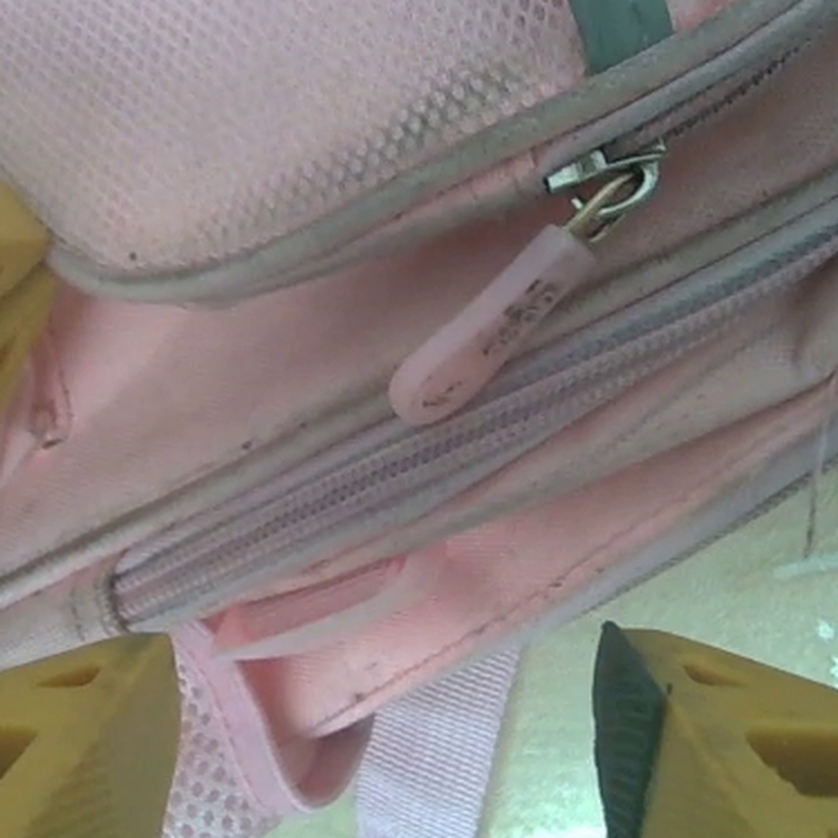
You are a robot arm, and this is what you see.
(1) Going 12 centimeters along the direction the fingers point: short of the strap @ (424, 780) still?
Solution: no
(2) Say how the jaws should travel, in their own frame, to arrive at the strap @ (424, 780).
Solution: right by 0.6 centimeters, then down by 8.1 centimeters, then forward by 4.9 centimeters
